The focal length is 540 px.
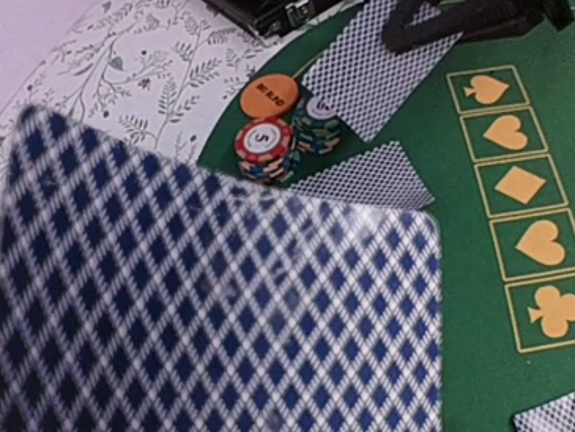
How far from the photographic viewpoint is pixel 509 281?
0.30m

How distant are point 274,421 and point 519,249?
29.0 cm

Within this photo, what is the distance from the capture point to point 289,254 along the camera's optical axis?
64 mm

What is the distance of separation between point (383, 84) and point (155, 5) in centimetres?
38.5

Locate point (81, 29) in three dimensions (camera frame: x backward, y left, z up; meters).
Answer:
(-0.593, 0.248, 0.229)

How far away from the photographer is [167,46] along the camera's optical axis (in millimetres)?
517

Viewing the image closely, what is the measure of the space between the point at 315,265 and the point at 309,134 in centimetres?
31.7

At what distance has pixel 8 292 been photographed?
47 mm

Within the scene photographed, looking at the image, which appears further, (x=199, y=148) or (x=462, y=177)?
(x=199, y=148)

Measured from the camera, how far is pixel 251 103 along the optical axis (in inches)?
16.92

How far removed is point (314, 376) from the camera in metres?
0.06

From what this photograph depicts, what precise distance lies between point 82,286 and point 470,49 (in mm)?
420

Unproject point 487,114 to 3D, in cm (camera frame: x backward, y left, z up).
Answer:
(-36.9, -14.5, 7.5)

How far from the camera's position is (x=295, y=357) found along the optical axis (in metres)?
0.06

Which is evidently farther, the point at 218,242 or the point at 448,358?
the point at 448,358

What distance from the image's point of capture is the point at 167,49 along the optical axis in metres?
0.52

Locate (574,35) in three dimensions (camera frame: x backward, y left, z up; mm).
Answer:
(-391, -239, 154)

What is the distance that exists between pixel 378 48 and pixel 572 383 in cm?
21.7

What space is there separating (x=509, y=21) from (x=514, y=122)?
11.8 cm

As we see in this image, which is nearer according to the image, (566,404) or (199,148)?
(566,404)

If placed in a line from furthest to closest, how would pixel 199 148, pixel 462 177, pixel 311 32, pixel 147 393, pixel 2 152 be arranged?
1. pixel 2 152
2. pixel 311 32
3. pixel 199 148
4. pixel 462 177
5. pixel 147 393

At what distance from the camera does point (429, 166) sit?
35.8 cm

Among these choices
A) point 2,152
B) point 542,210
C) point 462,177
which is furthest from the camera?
point 2,152
